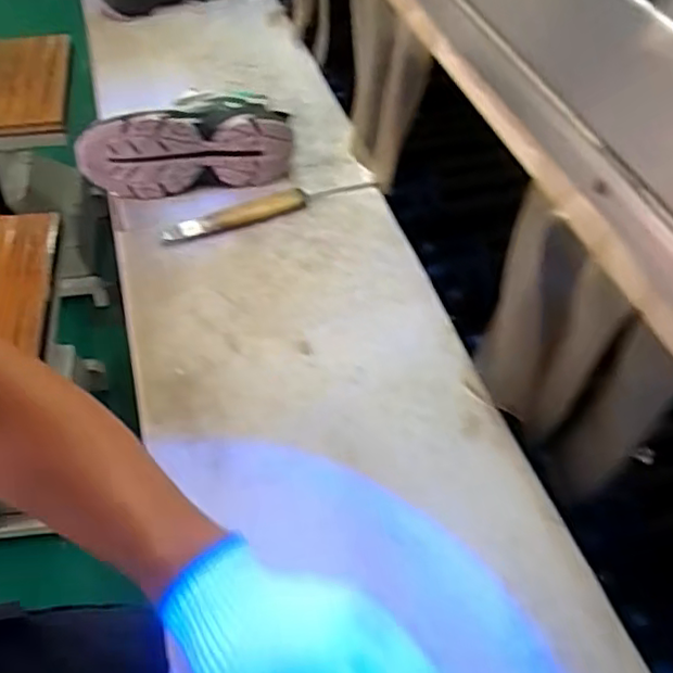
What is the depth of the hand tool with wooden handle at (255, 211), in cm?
75.6
